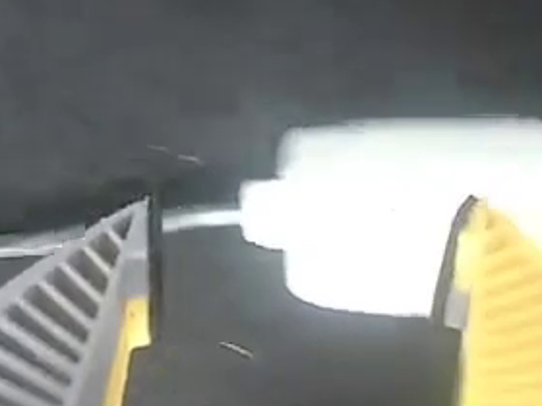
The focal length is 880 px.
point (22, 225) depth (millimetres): 172
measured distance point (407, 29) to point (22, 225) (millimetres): 82
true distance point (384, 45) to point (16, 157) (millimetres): 72
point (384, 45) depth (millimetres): 158
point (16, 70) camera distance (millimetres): 158
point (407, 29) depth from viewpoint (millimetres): 157
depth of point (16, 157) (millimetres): 165
